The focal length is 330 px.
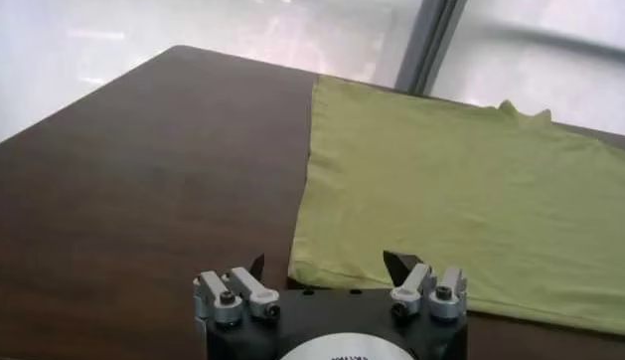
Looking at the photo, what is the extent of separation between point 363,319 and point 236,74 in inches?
20.57

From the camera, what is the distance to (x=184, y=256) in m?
0.233

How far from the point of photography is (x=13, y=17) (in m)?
0.781

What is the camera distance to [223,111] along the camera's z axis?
448 millimetres

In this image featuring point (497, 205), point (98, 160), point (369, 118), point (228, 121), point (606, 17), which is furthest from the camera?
point (606, 17)

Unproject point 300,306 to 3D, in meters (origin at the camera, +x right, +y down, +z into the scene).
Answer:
(-0.006, 0.060, 0.155)

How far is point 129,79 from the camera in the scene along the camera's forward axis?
18.86 inches

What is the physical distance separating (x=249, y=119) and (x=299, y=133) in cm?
7.0

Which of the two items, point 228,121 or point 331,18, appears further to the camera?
point 331,18

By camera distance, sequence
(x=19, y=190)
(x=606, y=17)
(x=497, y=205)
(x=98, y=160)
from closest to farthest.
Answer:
(x=19, y=190)
(x=98, y=160)
(x=497, y=205)
(x=606, y=17)

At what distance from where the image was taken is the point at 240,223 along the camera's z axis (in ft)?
0.897

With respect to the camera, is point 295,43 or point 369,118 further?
point 295,43

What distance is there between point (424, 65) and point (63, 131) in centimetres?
75.0

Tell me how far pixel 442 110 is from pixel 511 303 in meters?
0.406

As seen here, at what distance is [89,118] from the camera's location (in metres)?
0.365

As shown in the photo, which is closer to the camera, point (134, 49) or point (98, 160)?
point (98, 160)

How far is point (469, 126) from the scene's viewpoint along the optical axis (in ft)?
1.793

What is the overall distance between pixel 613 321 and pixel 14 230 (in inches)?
17.92

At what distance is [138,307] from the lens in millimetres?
195

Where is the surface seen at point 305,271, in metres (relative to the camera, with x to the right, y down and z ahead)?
(-0.005, 0.070, 0.248)

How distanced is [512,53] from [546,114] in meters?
0.237

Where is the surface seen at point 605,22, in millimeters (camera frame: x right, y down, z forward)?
(679, -364, 752)

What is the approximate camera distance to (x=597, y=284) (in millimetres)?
298
